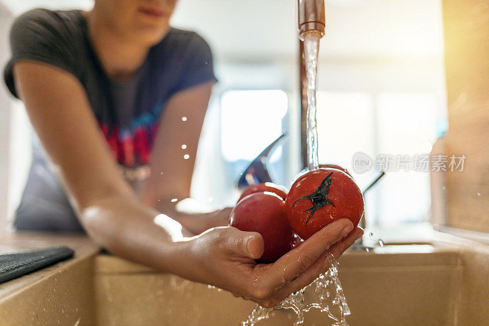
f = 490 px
Q1. Does the red tomato @ x=322, y=200 fall at a range of less than 9.7 in from the camera? True or false?
A1. False.

Q2. Distance of the surface at x=245, y=214 from camera < 42 in? True or false?
A2. True.

Q3. What is the direct line distance between the red tomato @ x=322, y=200 and the surface at x=315, y=17 (inches)? Digits only.
A3. 7.0

Q4. Depth reading at the surface at x=479, y=127 (inches)? Digits only.
A4. 25.3

Q5. how far is the surface at x=471, y=92 from the surface at x=245, y=214 in real life
Give it in inches. Digits only.
A5. 14.8

Q6. Identify whichever of the surface at x=471, y=92 and the surface at x=315, y=17 lies farther from the camera.
A6. surface at x=471, y=92

